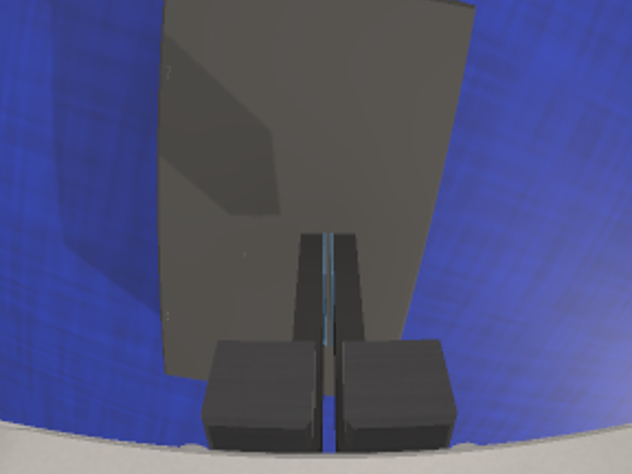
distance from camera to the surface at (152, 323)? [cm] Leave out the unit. 18.0
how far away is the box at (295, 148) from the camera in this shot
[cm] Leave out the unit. 12.2
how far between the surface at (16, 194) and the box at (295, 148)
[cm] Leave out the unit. 10.2
